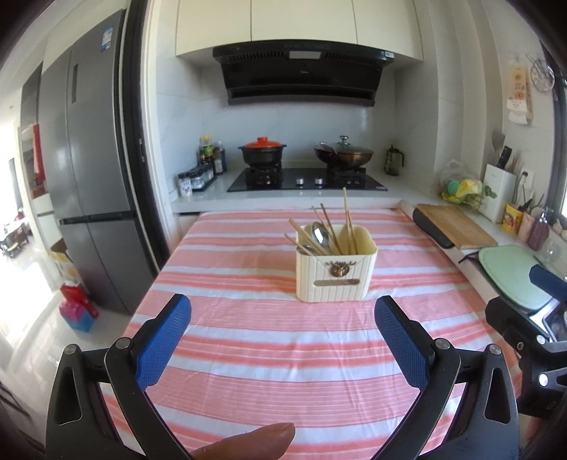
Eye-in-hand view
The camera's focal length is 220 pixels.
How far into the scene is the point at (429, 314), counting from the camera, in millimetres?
approximately 382 mm
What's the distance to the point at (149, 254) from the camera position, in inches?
approximately 36.9 in
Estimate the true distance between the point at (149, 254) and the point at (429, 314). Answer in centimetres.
approximately 112.8 cm
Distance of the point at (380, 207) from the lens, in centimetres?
approximately 87.6 cm
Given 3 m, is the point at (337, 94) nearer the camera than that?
yes
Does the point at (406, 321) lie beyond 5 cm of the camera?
yes
